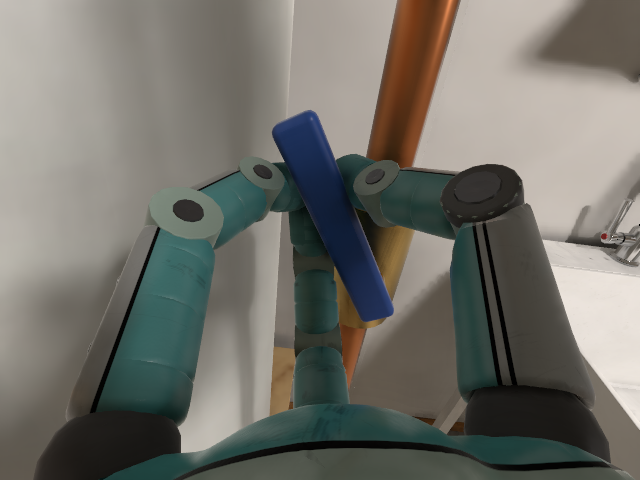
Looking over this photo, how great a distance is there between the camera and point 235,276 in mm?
306

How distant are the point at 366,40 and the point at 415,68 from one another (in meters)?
0.541

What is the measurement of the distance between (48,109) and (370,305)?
175 mm

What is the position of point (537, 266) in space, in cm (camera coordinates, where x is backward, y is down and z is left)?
(-6.0, 0.5, -4.1)

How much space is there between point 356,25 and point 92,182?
54.6 cm

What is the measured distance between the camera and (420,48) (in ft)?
0.369

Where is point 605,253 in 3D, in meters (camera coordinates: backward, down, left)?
(-0.721, 0.030, -0.642)

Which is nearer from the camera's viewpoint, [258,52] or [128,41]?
[128,41]

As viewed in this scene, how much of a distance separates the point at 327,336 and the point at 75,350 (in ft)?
0.659

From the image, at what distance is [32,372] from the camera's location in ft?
0.700

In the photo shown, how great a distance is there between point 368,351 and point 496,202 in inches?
39.87

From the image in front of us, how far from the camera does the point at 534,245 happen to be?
64mm

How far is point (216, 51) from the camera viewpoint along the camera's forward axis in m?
0.198

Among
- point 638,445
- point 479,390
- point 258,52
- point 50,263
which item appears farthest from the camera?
point 638,445

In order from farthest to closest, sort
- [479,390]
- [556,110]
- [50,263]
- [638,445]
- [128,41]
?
[556,110]
[638,445]
[50,263]
[128,41]
[479,390]

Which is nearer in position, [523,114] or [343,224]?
[343,224]

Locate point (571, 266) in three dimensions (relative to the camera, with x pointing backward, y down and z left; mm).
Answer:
(-657, 54, -516)

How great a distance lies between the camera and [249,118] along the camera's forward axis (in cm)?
24.8

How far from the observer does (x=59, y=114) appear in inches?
6.07

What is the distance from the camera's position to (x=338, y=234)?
120mm

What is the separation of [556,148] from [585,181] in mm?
110

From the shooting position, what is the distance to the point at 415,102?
12.3 centimetres
